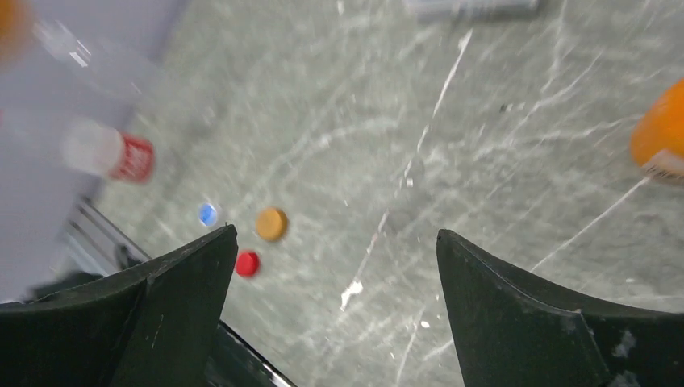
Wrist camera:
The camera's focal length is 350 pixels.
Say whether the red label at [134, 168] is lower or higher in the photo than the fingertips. higher
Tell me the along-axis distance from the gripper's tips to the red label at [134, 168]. 246 mm
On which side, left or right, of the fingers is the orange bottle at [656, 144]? right
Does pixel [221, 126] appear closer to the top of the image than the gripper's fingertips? yes
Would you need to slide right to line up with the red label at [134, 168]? no
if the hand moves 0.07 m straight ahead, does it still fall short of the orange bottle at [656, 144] yes
